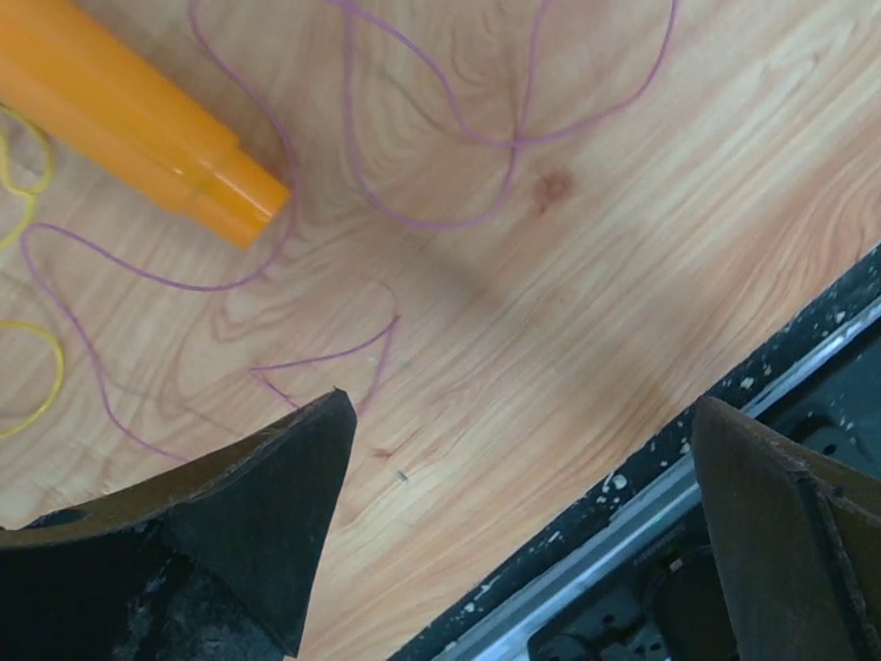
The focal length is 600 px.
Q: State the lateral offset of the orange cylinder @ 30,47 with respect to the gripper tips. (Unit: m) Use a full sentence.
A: I need to move sideways to line up with the orange cylinder @ 30,47, and the move is 0.121 m to the left.
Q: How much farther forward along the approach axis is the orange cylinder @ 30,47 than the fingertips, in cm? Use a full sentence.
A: Depth-wise, along the approach, the orange cylinder @ 30,47 lies in front of the fingers by 6.7 cm.
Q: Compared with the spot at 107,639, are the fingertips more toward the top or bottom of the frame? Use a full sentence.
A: The fingertips are closer to the top edge than the spot at 107,639.
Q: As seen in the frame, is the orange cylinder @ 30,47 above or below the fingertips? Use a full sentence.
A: The orange cylinder @ 30,47 appears above the fingertips in the frame.
